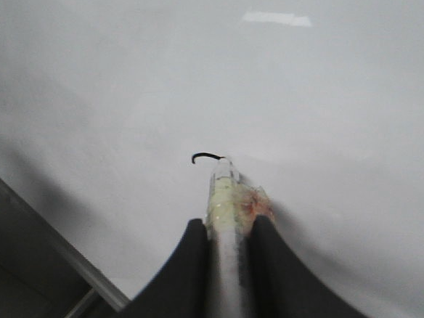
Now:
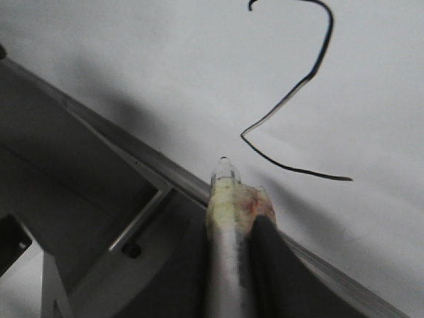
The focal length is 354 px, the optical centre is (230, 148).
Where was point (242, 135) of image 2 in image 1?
hidden
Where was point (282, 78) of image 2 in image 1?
hidden
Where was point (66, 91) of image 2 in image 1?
[11, 187]
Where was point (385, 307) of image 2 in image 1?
out of view
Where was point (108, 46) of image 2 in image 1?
[57, 156]
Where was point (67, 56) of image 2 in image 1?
[15, 155]
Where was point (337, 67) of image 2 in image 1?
hidden
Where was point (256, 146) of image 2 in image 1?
hidden
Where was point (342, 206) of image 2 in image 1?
out of view
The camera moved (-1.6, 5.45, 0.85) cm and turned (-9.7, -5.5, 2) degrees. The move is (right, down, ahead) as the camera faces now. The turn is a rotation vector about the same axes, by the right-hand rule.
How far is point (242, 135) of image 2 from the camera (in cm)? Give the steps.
Match in image 1: hidden, so can't triangulate
Depth: about 25.8 cm
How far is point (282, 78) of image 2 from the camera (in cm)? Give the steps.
Match in image 1: hidden, so can't triangulate
Depth: about 21.4 cm
